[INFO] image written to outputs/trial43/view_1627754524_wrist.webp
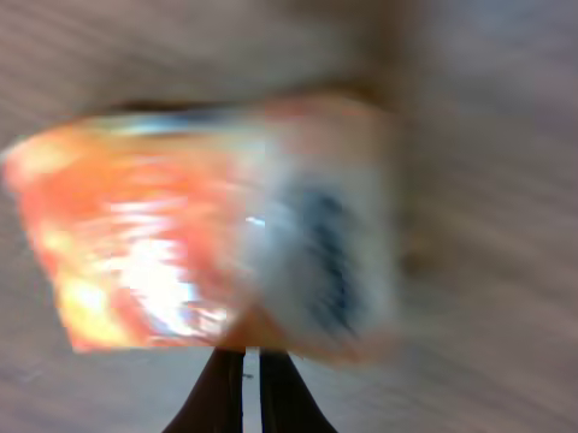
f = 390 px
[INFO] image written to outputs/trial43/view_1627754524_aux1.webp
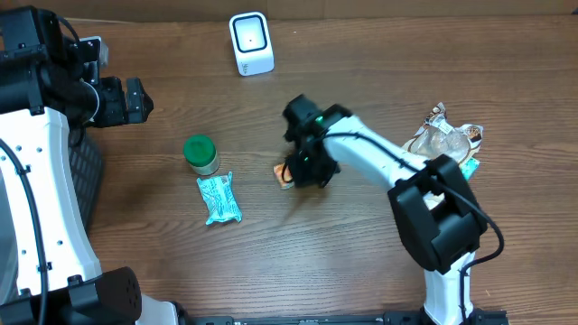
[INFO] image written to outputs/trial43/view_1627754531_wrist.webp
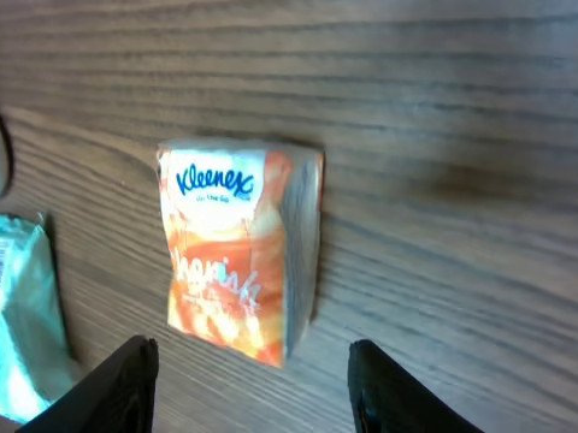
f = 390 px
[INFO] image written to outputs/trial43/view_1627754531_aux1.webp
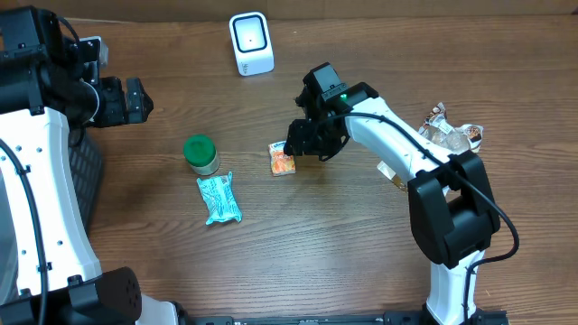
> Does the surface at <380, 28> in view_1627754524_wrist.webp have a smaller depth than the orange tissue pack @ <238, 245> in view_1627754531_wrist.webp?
yes
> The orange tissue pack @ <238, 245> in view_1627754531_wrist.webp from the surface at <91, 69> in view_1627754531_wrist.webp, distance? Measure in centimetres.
around 10.7 centimeters
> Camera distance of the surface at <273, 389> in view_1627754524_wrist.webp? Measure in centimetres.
around 6.7 centimeters
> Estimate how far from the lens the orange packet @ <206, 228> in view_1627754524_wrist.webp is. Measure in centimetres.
around 8.4 centimeters
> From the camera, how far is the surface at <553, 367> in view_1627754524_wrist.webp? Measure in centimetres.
around 10.3 centimeters
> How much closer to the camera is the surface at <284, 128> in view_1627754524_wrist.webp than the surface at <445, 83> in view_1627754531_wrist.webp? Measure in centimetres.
3.4 centimeters
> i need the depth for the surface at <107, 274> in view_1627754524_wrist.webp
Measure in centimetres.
around 8.8 centimeters
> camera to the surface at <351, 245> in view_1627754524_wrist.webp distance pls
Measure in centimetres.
around 9.1 centimeters
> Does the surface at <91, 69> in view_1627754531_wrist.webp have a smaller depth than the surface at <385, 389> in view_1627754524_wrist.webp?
no
